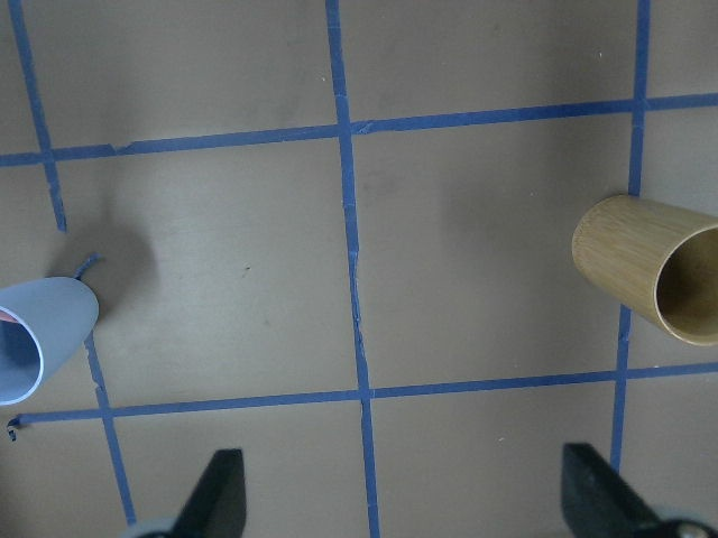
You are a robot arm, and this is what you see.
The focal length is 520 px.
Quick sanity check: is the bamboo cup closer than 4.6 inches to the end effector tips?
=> no
